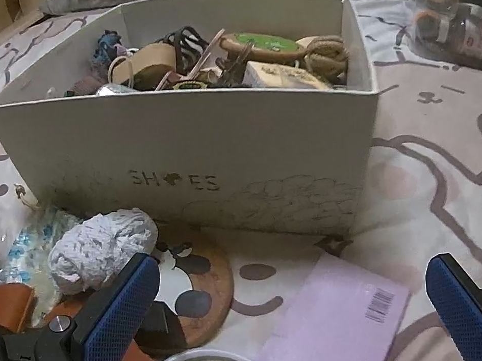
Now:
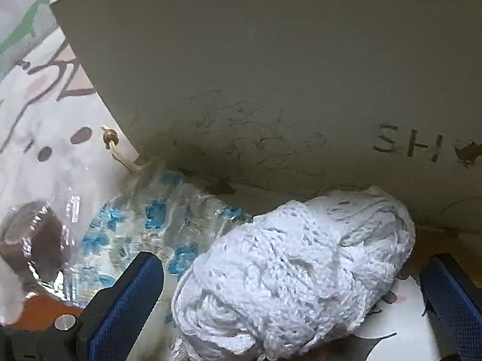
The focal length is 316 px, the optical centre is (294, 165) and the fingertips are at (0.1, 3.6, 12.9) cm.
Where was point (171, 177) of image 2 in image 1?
[54, 209]
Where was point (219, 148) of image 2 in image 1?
[74, 191]
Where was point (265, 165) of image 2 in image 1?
[96, 199]
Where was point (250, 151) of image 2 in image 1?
[88, 191]
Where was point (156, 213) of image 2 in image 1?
[48, 231]
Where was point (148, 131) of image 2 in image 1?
[41, 185]
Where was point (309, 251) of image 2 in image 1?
[101, 236]
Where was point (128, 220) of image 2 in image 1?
[35, 238]
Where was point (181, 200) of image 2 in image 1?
[59, 220]
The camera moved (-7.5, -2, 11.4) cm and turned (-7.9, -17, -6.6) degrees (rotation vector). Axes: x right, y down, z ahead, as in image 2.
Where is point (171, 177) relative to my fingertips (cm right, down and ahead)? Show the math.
Match in image 1: (54, 209)
Lens distortion: too large to triangulate
Depth by eye ≈ 14.6 cm
Right of the camera ≈ -6.0 cm
Down from the camera ≈ 0.6 cm
Offset = (right, down, depth) − fingertips = (-6.0, 0.6, 14.6) − (0.1, 3.6, 12.9) = (-6.1, -3.0, 1.7) cm
Would the fingertips close on that exact spot? no
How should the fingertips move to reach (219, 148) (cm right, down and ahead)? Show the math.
Match in image 1: (74, 191)
Lens distortion: too large to triangulate
Depth by eye ≈ 14.3 cm
Right of the camera = (x − centre x) × depth / focal length = (219 − 294) × 14.3 / 316 = -3.4 cm
Down from the camera = (y − centre y) × depth / focal length = (148 − 165) × 14.3 / 316 = -0.8 cm
Offset = (right, down, depth) − fingertips = (-3.4, -0.8, 14.3) − (0.1, 3.6, 12.9) = (-3.5, -4.4, 1.4) cm
Would the fingertips close on that exact spot? no
